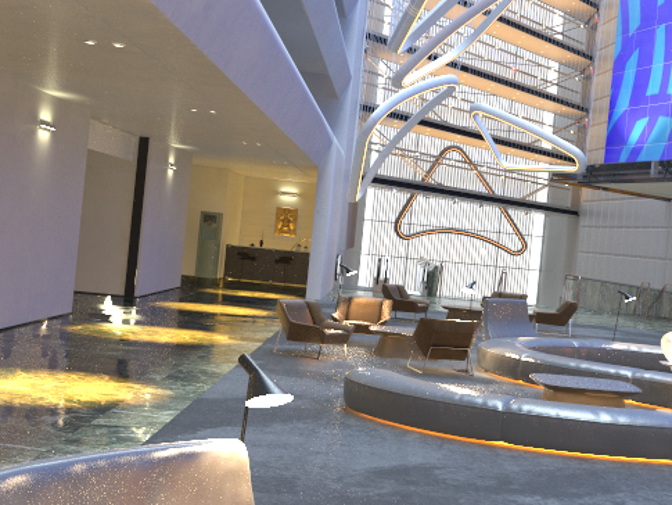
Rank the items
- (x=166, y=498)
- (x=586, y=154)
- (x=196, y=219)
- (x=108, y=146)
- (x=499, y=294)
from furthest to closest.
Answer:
(x=586, y=154), (x=196, y=219), (x=499, y=294), (x=108, y=146), (x=166, y=498)

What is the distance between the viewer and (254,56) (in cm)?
1513

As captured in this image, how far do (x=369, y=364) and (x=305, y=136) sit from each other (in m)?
9.15

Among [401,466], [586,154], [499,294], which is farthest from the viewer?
[586,154]

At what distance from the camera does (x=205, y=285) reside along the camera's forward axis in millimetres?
34587

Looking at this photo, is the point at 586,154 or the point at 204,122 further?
the point at 586,154

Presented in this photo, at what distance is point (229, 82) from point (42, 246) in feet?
19.0

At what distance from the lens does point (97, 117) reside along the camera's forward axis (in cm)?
2274

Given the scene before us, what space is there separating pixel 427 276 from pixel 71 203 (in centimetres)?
2001

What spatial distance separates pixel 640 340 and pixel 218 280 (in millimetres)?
14705

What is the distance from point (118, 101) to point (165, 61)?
578 cm

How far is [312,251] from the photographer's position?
106ft

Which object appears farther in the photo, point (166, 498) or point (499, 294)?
point (499, 294)

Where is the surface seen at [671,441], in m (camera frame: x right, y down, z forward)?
(2.99, 1.69, 10.75)

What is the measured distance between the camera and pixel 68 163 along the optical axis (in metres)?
20.4

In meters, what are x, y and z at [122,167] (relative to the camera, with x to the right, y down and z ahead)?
(-4.52, -1.83, 26.91)

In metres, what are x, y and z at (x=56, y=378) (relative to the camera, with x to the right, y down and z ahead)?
(-2.91, 1.31, 13.32)

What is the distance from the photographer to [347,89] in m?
39.2

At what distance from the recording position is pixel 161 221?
28844mm

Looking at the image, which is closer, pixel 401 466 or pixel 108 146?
pixel 401 466

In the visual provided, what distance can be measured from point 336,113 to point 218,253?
576cm

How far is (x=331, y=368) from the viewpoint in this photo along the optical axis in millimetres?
16320

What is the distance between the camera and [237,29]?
43.9 feet
